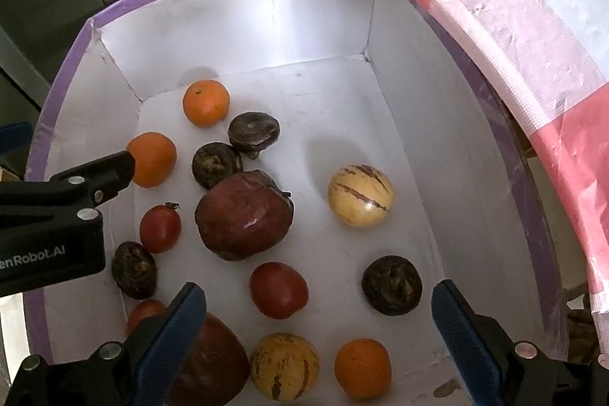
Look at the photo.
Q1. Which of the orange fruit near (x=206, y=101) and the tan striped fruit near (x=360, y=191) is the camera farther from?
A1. the orange fruit

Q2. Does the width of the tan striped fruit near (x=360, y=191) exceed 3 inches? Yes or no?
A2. no

